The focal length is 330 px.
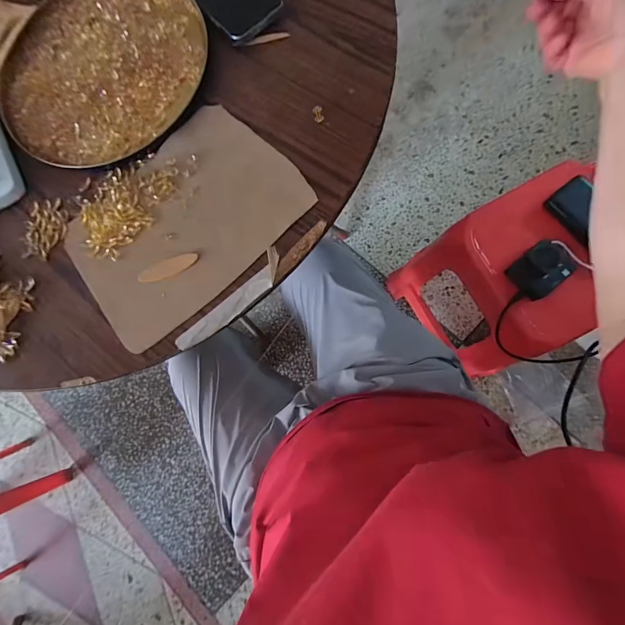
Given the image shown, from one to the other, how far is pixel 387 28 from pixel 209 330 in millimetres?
406

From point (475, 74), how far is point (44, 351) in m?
1.378

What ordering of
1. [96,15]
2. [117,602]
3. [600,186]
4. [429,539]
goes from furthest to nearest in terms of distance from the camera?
[117,602] > [96,15] > [600,186] > [429,539]

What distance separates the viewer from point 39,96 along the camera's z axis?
422 mm

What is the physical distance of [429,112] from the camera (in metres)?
1.120

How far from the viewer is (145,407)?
3.714ft

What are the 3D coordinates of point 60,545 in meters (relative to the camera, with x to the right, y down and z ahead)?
(-0.910, 0.841, 1.198)

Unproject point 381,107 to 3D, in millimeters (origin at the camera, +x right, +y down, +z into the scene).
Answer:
(77, -228, 369)

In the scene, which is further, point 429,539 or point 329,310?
point 329,310

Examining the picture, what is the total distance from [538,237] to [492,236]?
7.7 centimetres

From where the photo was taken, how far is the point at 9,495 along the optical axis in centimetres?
107.7

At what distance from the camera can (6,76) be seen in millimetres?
428

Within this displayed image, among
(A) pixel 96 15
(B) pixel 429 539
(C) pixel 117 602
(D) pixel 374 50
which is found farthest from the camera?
(C) pixel 117 602

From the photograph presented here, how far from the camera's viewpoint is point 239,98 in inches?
15.53

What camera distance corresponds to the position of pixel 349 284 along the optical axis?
52.6cm

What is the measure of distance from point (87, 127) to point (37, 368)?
0.973 ft

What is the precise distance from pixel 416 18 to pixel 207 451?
1.500 metres

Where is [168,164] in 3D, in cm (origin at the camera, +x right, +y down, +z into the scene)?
(-16.8, -17.4, 38.8)

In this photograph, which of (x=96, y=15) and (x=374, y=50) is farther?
(x=96, y=15)

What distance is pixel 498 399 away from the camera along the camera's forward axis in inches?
38.46

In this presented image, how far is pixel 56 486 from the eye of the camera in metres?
1.156

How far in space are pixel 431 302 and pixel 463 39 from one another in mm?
889

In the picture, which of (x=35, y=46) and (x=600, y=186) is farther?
(x=35, y=46)
